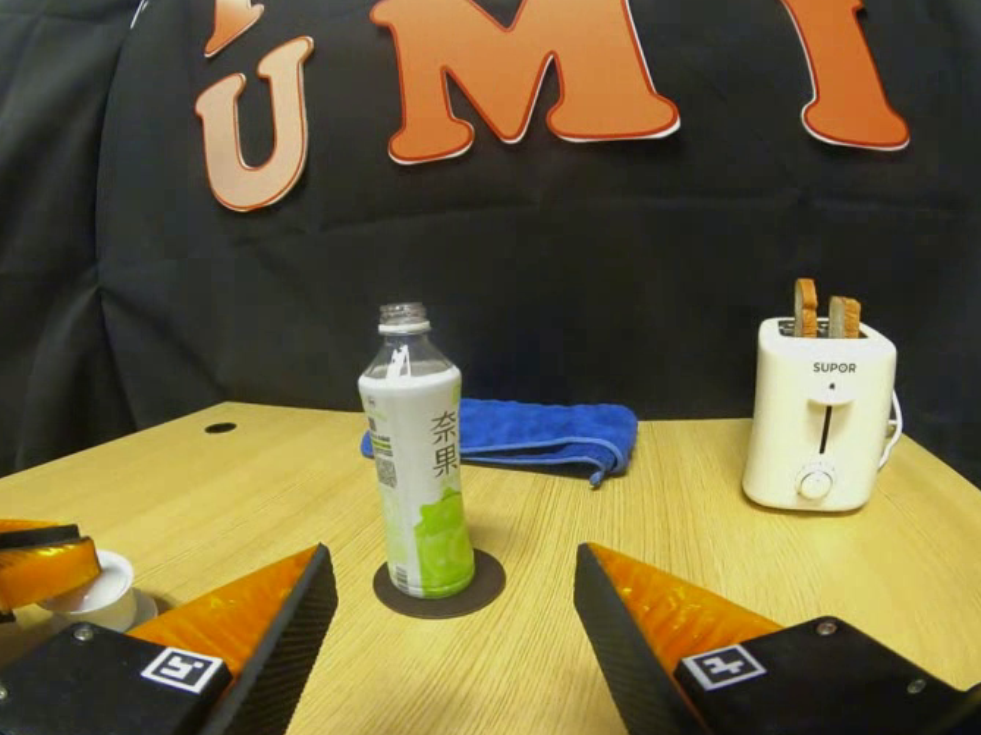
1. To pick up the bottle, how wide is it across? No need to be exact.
Roughly 47 millimeters.
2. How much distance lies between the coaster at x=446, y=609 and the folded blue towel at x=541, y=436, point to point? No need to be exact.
About 238 millimeters, straight-line.
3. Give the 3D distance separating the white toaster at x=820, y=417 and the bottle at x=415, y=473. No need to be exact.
Around 284 millimeters, point to point.
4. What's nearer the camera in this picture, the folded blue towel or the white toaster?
The white toaster, it seems.
